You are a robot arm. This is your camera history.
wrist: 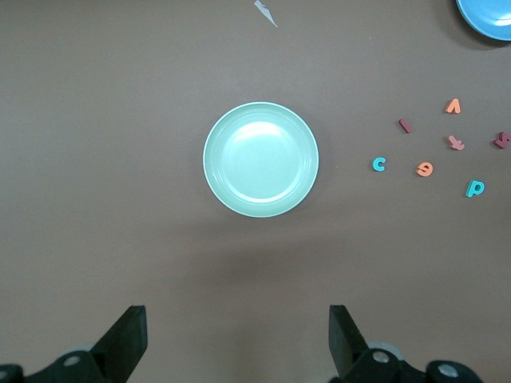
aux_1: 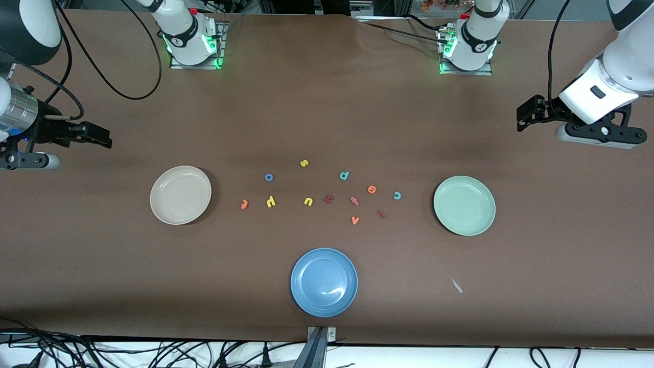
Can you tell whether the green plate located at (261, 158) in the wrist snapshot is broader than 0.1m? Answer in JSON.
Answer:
{"value": true}
